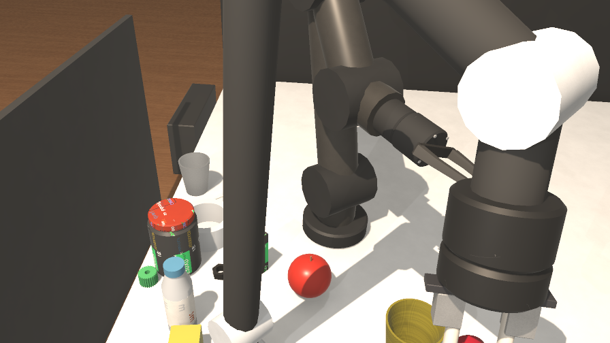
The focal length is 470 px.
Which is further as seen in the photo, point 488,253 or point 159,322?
point 159,322

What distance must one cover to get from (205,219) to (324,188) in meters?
0.271

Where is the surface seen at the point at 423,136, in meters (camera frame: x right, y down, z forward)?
(0.161, -0.048, 0.634)

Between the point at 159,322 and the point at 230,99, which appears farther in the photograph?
the point at 159,322

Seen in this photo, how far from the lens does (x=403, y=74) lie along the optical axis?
5.018ft

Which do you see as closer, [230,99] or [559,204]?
[559,204]

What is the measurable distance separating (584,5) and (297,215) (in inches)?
43.53

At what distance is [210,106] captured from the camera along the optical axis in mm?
2337

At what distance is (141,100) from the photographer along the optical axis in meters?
1.602

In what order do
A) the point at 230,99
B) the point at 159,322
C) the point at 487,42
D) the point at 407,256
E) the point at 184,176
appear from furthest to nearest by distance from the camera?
the point at 184,176
the point at 407,256
the point at 159,322
the point at 230,99
the point at 487,42

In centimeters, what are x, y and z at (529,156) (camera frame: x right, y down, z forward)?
(13.4, -0.9, 27.8)

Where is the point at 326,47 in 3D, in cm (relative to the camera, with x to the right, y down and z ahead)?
(3.4, -19.5, 73.3)

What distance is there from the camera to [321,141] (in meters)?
0.835

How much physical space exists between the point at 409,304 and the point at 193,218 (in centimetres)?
37.6

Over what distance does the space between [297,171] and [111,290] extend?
770 millimetres

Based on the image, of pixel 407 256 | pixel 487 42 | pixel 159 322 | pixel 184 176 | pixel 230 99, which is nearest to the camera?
pixel 487 42

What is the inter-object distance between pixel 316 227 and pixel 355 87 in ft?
1.045

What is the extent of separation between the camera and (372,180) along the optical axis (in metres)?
0.874

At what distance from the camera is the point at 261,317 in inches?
24.39

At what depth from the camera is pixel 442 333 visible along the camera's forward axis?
0.654m

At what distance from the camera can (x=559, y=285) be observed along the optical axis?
0.855 m

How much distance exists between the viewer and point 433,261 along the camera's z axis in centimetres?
89.0

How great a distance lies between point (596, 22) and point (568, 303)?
997mm
